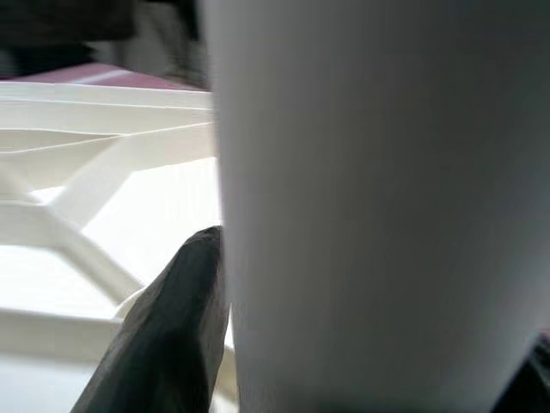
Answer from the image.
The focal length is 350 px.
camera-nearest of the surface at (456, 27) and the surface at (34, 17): the surface at (456, 27)
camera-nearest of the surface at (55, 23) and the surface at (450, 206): the surface at (450, 206)
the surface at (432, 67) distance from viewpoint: 4.3 cm
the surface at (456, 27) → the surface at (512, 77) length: 1.0 cm
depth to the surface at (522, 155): 4.8 cm
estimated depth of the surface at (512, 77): 4.4 cm
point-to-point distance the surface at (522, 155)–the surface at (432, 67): 1.9 cm
